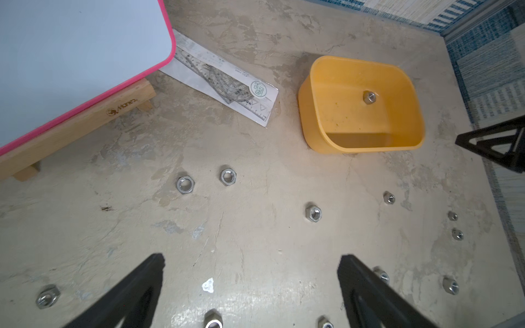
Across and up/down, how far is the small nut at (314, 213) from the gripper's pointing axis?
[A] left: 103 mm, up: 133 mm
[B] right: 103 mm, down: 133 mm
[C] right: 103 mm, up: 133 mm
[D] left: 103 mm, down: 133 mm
B

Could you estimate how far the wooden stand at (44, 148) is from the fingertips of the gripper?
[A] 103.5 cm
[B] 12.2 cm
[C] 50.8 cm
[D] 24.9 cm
D

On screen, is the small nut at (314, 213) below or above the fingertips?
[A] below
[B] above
B

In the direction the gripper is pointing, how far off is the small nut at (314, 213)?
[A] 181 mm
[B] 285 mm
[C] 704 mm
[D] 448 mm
A

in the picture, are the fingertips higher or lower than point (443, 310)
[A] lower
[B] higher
B

